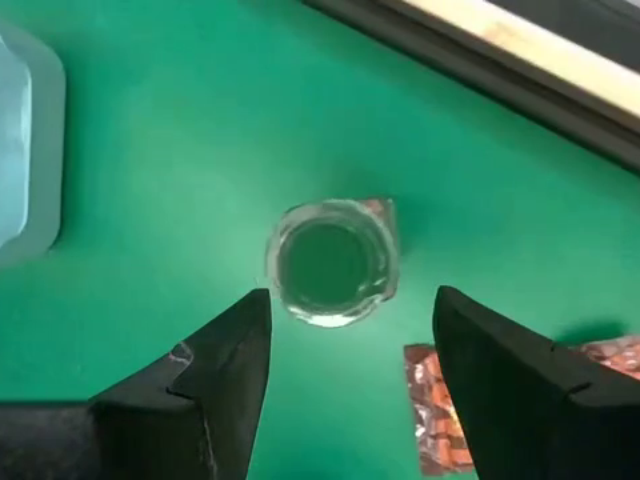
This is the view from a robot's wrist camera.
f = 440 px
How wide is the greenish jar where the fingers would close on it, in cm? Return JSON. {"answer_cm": 4.7}
